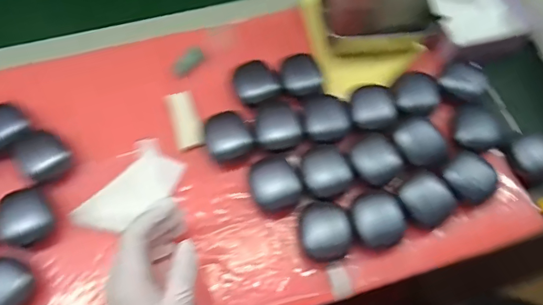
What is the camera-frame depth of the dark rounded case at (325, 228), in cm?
39.9
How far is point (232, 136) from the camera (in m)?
0.427
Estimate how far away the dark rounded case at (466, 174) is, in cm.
42.5
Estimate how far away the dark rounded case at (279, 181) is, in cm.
41.7
